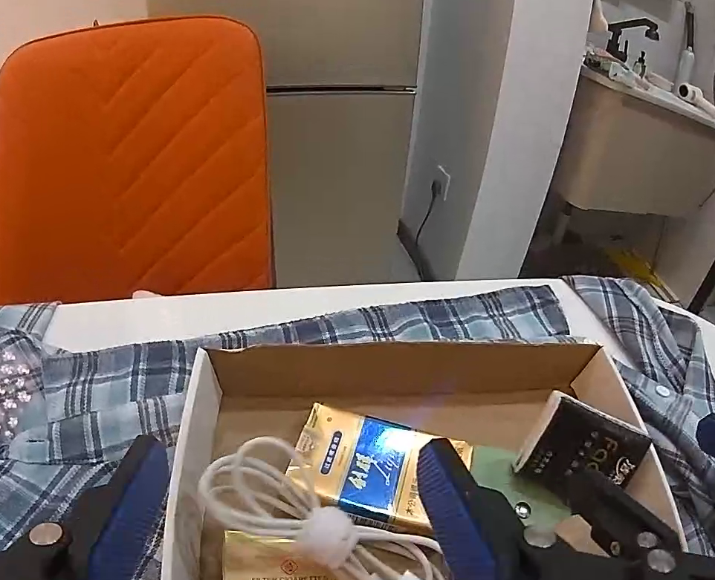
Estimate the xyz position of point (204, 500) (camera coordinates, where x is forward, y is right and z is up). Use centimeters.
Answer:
(17.5, -6.4, -9.1)

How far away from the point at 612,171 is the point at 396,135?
0.736 m

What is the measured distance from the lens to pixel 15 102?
383mm

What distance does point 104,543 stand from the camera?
66 mm

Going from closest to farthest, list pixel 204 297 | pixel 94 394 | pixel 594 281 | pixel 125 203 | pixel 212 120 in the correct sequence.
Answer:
1. pixel 94 394
2. pixel 204 297
3. pixel 594 281
4. pixel 212 120
5. pixel 125 203

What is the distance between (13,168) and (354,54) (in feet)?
2.050

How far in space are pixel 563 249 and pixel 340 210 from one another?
1.237 metres

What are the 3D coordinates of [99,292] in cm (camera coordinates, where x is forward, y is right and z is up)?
(50.2, -31.7, 0.1)

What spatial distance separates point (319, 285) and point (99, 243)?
689 millimetres

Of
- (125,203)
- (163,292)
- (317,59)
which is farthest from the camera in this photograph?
(317,59)

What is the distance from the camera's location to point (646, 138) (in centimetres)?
112.4

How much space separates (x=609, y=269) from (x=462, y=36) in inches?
47.09

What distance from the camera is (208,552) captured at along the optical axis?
0.173 metres

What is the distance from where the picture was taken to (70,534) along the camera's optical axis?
0.064 meters

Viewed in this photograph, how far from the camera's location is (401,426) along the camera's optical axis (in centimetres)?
22.0

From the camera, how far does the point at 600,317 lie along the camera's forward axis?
349 millimetres

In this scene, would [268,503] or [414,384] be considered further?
[414,384]

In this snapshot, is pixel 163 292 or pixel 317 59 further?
pixel 317 59

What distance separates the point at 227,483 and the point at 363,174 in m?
0.846

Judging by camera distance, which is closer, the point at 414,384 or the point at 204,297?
the point at 414,384

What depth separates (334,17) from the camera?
2.404 feet

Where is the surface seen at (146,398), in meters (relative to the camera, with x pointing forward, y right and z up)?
(0.234, -0.119, -0.061)

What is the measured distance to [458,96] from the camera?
1.177 meters
